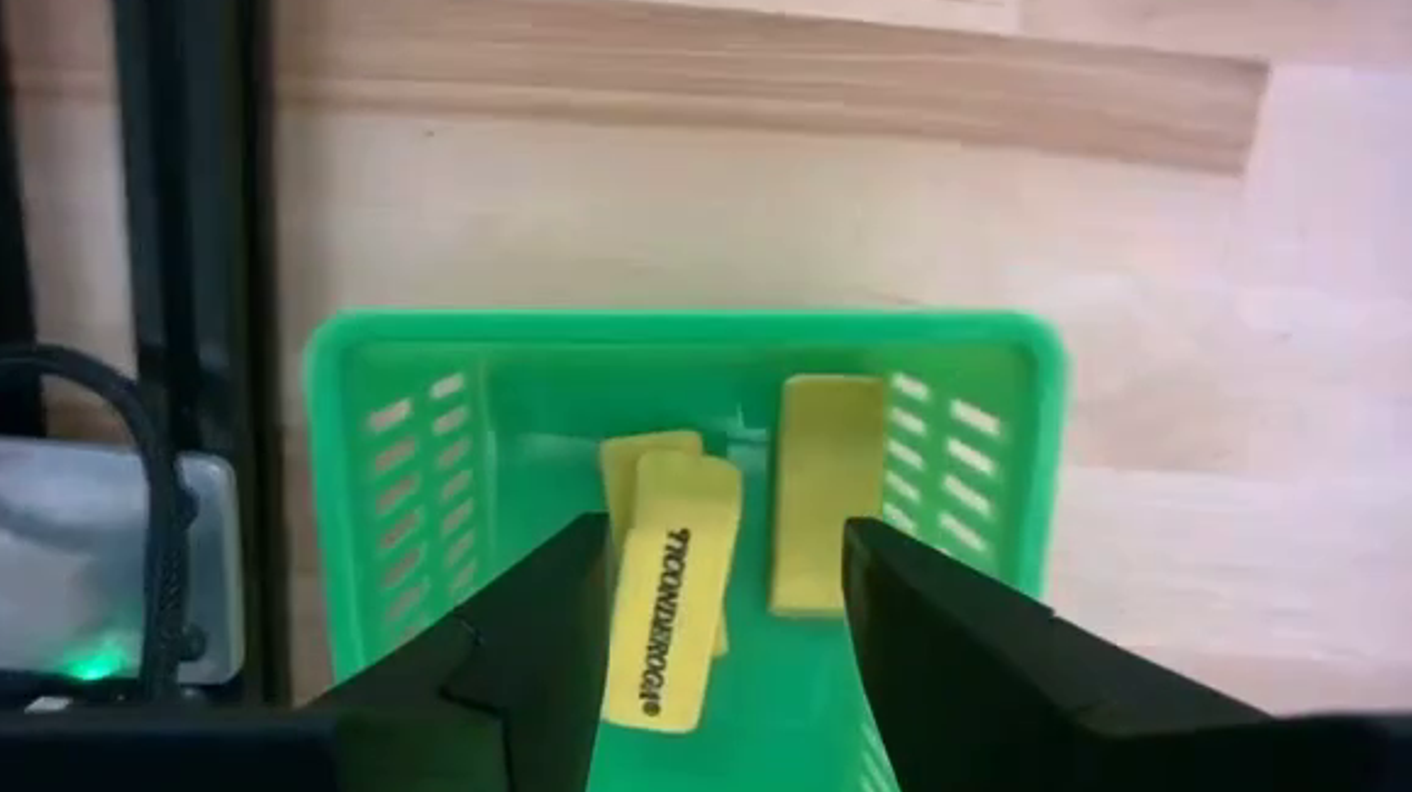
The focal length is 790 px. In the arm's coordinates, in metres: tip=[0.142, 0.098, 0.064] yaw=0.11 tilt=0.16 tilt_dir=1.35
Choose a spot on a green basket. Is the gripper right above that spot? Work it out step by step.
Green basket: pixel (467, 403)
Spot straight below the gripper: (692, 453)
Gap right in the picture ≈ -0.047 m
Gap up in the picture ≈ 0.009 m
Picture right, in the arm's axes = (cos(yaw), sin(yaw)) = (cos(0.11), sin(0.11)) = (0.994, 0.110)
Picture up, in the arm's axes = (-sin(yaw), cos(yaw)) = (-0.110, 0.994)
Move = gap right × picture right + gap up × picture up = -0.047 × (0.994, 0.110) + 0.009 × (-0.110, 0.994) = (-0.048, 0.004) m
Target = tip + move = (0.142, 0.098) + (-0.048, 0.004) = (0.094, 0.102) m
Length of the move = √((-0.048)² + 0.004²) = 0.048 m
Lined up (within 0.02 m)? 0.048 ≥ 0.02, so no
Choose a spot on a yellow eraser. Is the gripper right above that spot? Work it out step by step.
Yellow eraser: pixel (679, 551)
Spot straight below the gripper: (692, 453)
Gap right in the picture ≈ -0.003 m
Gap up in the picture ≈ -0.019 m
Picture right, in the arm's axes = (cos(yaw), sin(yaw)) = (cos(0.11), sin(0.11)) = (0.994, 0.110)
Picture up, in the arm's axes = (-sin(yaw), cos(yaw)) = (-0.110, 0.994)
Move = gap right × picture right + gap up × picture up = -0.003 × (0.994, 0.110) + (-0.019) × (-0.110, 0.994) = (-0.001, -0.019) m
Target = tip + move = (0.142, 0.098) + (-0.001, -0.019) = (0.141, 0.079) m
Length of the move = √((-0.001)² + (-0.019)²) = 0.019 m
Lined up (within 0.02 m)? 0.019 < 0.02, so yes
